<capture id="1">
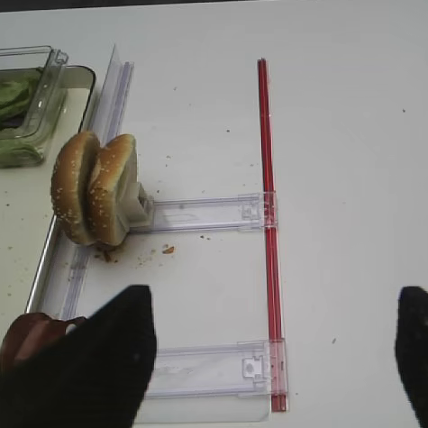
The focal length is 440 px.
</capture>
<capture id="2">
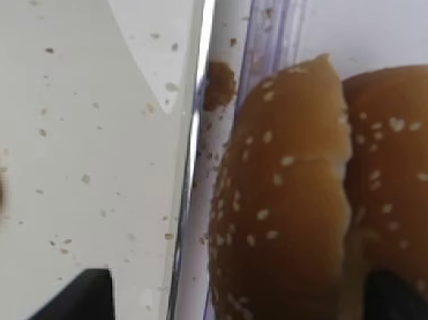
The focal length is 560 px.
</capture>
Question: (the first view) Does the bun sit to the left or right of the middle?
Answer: Left.

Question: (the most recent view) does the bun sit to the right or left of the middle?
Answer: Right.

